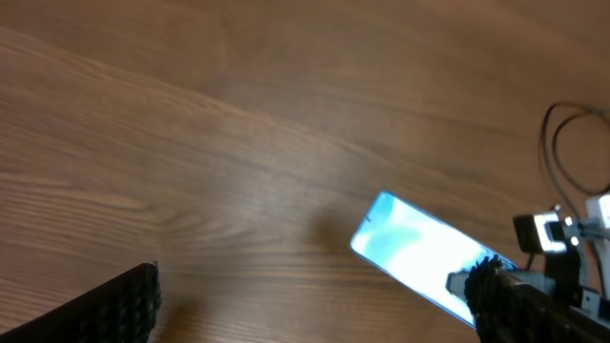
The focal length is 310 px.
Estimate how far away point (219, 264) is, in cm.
41.2
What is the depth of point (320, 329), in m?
0.43
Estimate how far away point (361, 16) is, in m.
0.51
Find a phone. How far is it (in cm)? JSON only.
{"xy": [412, 244], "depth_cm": 31.7}
